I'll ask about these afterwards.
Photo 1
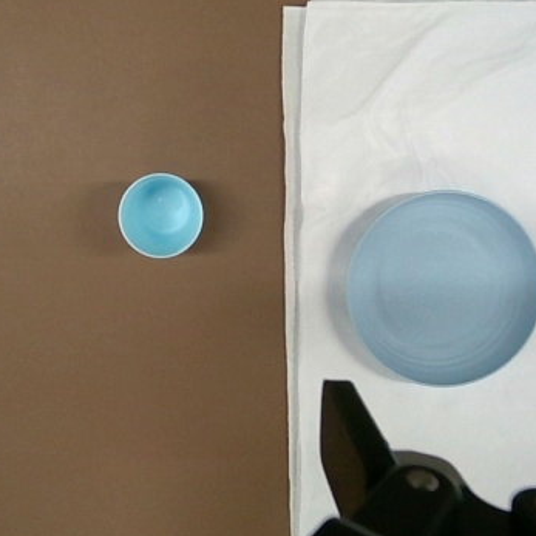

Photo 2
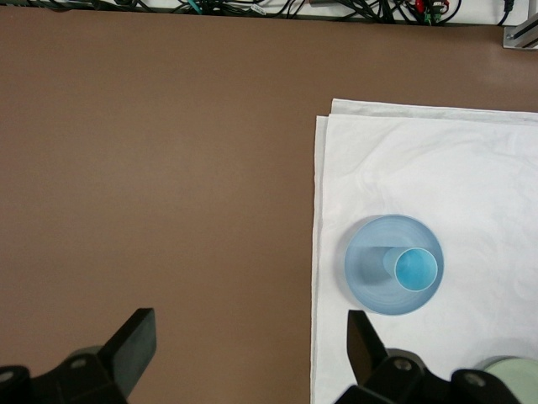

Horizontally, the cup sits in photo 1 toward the left.
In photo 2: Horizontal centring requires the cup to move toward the left.
